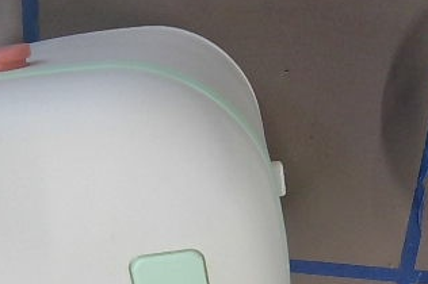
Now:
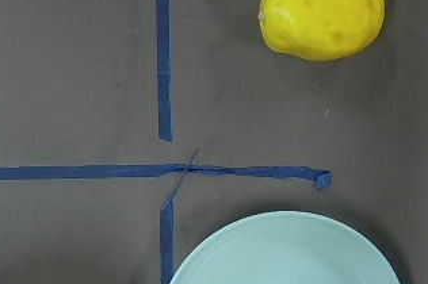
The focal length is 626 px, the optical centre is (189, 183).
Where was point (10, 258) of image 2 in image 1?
out of view
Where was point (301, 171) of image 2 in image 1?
out of view
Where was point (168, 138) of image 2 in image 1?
out of view
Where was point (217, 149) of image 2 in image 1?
out of view
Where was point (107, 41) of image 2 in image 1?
out of view
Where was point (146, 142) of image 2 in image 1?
out of view
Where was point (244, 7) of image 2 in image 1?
out of view
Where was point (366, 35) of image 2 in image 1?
out of view
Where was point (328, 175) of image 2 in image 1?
out of view
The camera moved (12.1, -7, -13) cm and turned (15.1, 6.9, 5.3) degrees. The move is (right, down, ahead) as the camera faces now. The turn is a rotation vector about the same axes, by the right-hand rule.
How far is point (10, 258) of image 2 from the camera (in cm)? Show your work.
Same point in image 1: out of view, so can't triangulate
Estimated depth ≈ 50.1 cm
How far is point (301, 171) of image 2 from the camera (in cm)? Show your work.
Same point in image 1: out of view, so can't triangulate
Estimated depth ≈ 50.4 cm
